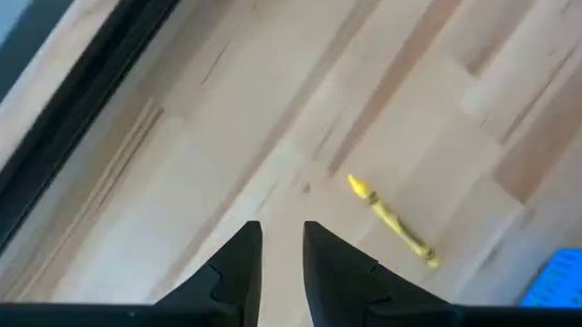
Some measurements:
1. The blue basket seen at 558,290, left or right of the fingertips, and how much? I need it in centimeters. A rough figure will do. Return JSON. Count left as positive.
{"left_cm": -20}
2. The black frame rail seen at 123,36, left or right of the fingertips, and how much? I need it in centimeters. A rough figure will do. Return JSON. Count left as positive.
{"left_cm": 8}
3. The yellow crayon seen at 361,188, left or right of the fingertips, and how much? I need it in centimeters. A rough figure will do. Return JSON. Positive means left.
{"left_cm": -6}
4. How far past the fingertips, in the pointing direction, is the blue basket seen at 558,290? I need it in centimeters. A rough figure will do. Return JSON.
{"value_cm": 10}
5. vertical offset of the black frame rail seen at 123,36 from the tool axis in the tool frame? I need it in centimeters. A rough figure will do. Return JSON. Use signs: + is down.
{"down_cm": -7}
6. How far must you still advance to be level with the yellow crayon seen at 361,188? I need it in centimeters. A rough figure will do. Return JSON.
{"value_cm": 11}
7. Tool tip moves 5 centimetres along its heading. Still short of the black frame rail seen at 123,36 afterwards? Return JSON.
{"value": true}
